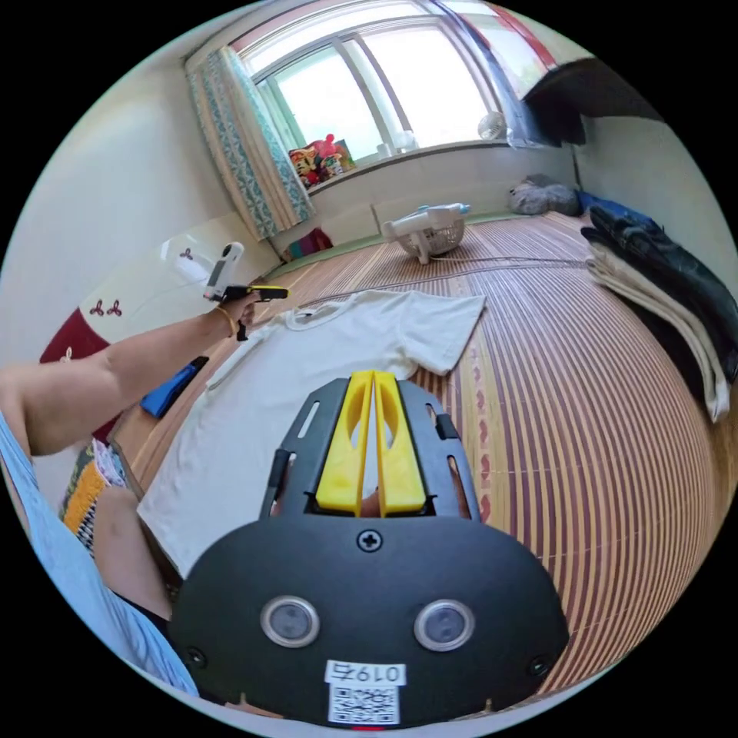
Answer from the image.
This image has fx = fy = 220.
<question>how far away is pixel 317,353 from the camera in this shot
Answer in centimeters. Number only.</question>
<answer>43.4</answer>
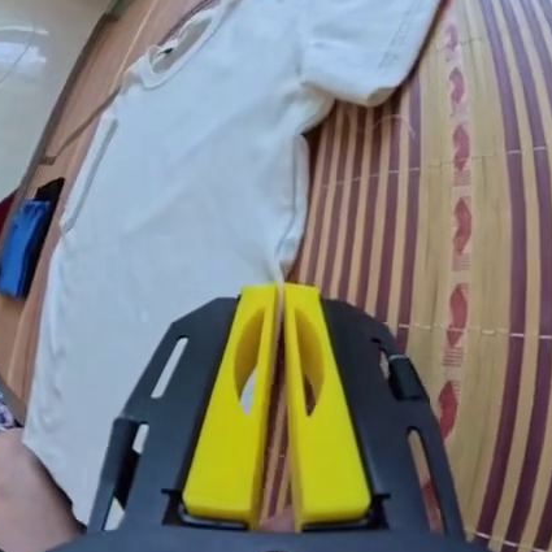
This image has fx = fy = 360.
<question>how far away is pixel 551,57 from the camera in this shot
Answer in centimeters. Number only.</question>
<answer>13.2</answer>
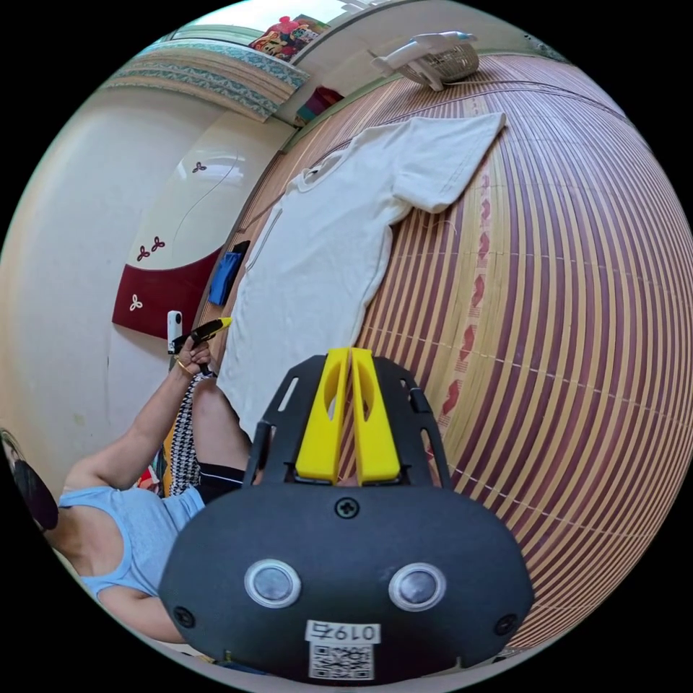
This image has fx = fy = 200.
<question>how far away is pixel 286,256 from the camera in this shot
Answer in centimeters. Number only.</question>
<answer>38.7</answer>
